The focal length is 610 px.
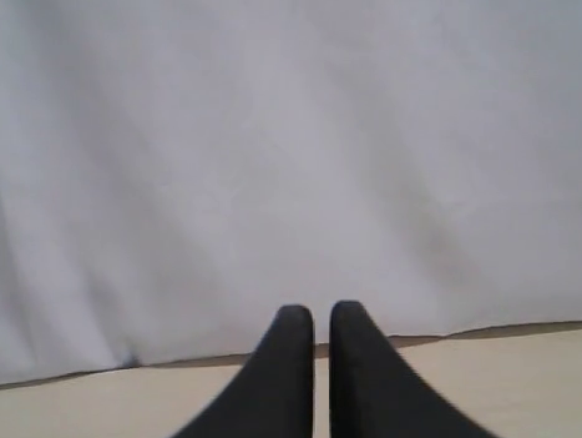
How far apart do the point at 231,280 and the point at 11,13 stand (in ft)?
1.28

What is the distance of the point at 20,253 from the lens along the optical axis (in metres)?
0.78

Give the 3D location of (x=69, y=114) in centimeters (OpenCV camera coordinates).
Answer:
(-25.6, -12.1, 71.2)

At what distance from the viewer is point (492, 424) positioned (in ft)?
1.96

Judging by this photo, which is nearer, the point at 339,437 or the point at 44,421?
the point at 339,437

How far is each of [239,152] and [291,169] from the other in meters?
0.06

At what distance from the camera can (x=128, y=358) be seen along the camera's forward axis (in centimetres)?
82.0

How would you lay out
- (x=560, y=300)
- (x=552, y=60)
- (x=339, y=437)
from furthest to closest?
(x=560, y=300) → (x=552, y=60) → (x=339, y=437)

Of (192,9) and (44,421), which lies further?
(44,421)

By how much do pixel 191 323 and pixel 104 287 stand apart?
119 mm

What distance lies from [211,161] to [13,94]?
23.8 centimetres

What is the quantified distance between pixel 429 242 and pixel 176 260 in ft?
1.01

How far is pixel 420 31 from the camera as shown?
64.9cm

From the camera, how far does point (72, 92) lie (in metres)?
0.70

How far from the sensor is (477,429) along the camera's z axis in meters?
0.07

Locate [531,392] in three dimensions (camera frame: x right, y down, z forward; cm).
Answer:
(24.6, 17.7, 63.5)

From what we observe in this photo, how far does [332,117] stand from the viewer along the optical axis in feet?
2.26

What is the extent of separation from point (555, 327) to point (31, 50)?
688 millimetres

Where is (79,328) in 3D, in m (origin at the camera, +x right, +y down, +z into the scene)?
(-0.273, 0.141, 0.804)

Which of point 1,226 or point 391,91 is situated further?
point 1,226

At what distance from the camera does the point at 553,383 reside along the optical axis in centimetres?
64.1

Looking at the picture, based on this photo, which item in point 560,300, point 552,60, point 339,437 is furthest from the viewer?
point 560,300

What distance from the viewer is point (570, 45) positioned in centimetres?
63.8
